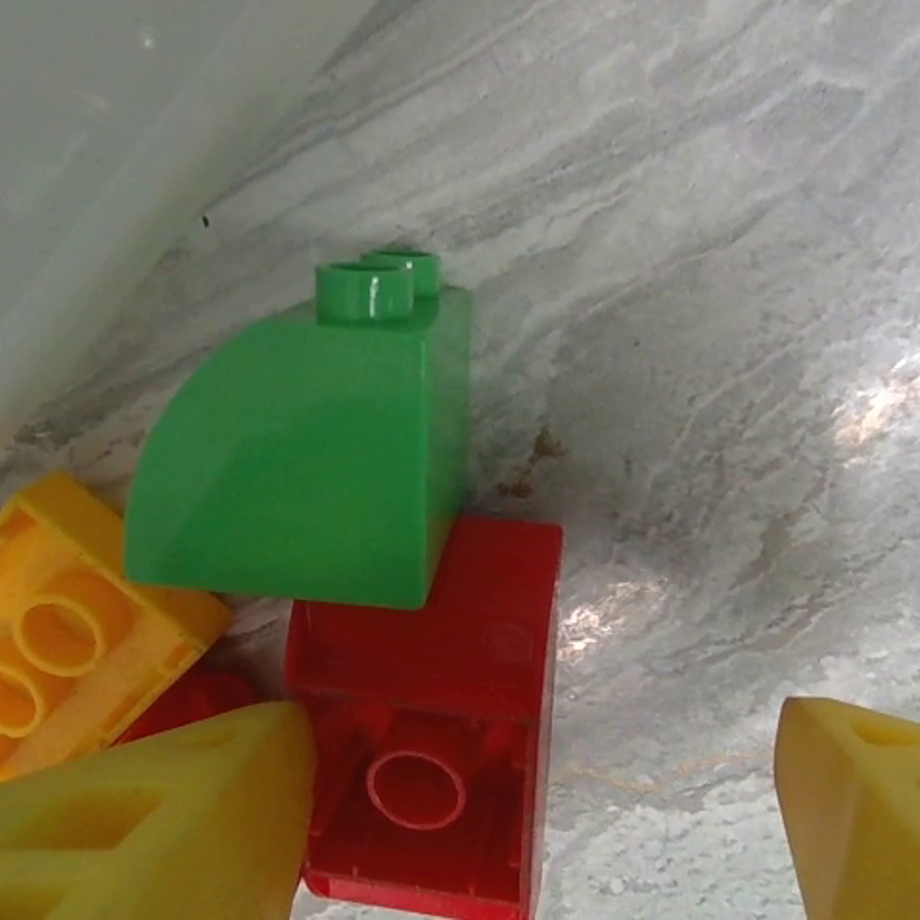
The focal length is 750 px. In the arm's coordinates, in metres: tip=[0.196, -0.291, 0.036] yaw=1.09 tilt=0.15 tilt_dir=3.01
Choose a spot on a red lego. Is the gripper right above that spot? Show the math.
Red lego: pixel (426, 700)
Going straight down, the gripper lands at: (541, 744)
Error right in the image ≈ -0.013 m
Error up in the image ≈ 0.009 m
Image right, in the arm's axes = (cos(yaw), sin(yaw)) = (cos(1.09), sin(1.09)) = (0.462, 0.887)
Image up, in the arm's axes = (-sin(yaw), cos(yaw)) = (-0.887, 0.462)
Move = error right · image right + error up · image up = -0.013 · (0.462, 0.887) + 0.009 · (-0.887, 0.462) = (-0.014, -0.007) m
Target = tip + move = (0.196, -0.291) + (-0.014, -0.007) = (0.182, -0.298) m
Distance to move = √((-0.014)² + (-0.007)²) = 0.016 m
Lined up (within 0.02 m)? 0.016 < 0.02, so yes
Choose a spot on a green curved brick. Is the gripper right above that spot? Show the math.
Green curved brick: pixel (301, 470)
Going straight down, the gripper lands at: (541, 744)
Error right in the image ≈ -0.022 m
Error up in the image ≈ 0.039 m
Image right, in the arm's axes = (cos(yaw), sin(yaw)) = (cos(1.09), sin(1.09)) = (0.462, 0.887)
Image up, in the arm's axes = (-sin(yaw), cos(yaw)) = (-0.887, 0.462)
Move = error right · image right + error up · image up = -0.022 · (0.462, 0.887) + 0.039 · (-0.887, 0.462) = (-0.045, -0.001) m
Target = tip + move = (0.196, -0.291) + (-0.045, -0.001) = (0.151, -0.292) m
Distance to move = √((-0.045)² + (-0.001)²) = 0.045 m
Lined up (within 0.02 m)? 0.045 ≥ 0.02, so no
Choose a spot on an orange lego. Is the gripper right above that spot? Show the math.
Orange lego: pixel (43, 652)
Going straight down, the gripper lands at: (541, 744)
Error right in the image ≈ -0.070 m
Error up in the image ≈ 0.005 m
Image right, in the arm's axes = (cos(yaw), sin(yaw)) = (cos(1.09), sin(1.09)) = (0.462, 0.887)
Image up, in the arm's axes = (-sin(yaw), cos(yaw)) = (-0.887, 0.462)
Move = error right · image right + error up · image up = -0.070 · (0.462, 0.887) + 0.005 · (-0.887, 0.462) = (-0.037, -0.060) m
Target = tip + move = (0.196, -0.291) + (-0.037, -0.060) = (0.159, -0.351) m
Distance to move = √((-0.037)² + (-0.060)²) = 0.070 m
Lined up (within 0.02 m)? 0.070 ≥ 0.02, so no
